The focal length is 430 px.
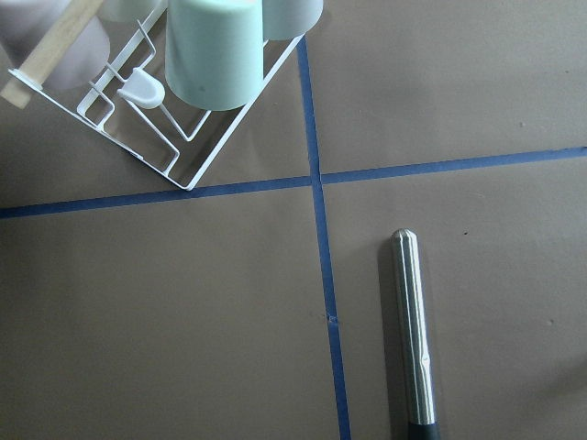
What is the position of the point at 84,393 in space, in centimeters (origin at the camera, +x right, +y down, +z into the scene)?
(-19.3, 15.8, 39.3)

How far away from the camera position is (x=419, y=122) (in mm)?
413

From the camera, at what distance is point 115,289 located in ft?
1.31

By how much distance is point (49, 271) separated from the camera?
0.40 meters

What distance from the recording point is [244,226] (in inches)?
15.95

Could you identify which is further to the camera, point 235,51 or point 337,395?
point 337,395

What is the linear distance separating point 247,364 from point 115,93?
286mm

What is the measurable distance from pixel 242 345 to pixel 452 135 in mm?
283

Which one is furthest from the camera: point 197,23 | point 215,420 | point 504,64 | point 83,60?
point 504,64

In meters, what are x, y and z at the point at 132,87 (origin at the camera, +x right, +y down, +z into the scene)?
(-0.096, -0.081, 0.254)

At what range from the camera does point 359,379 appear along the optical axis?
396 millimetres

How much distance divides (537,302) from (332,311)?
0.637 feet

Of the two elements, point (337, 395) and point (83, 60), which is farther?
point (337, 395)

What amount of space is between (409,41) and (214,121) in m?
0.21

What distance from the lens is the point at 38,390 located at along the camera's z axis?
393 mm

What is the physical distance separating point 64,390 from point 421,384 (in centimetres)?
32.5

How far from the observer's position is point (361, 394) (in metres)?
0.40

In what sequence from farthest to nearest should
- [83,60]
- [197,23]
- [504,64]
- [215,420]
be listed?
1. [504,64]
2. [215,420]
3. [83,60]
4. [197,23]

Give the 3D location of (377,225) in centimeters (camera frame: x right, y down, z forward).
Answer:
(7.9, 0.3, 40.6)

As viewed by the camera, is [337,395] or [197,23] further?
[337,395]

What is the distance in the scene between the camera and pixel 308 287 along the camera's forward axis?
0.40 m

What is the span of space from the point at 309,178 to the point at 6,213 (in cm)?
29.0

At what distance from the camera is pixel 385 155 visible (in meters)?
0.41
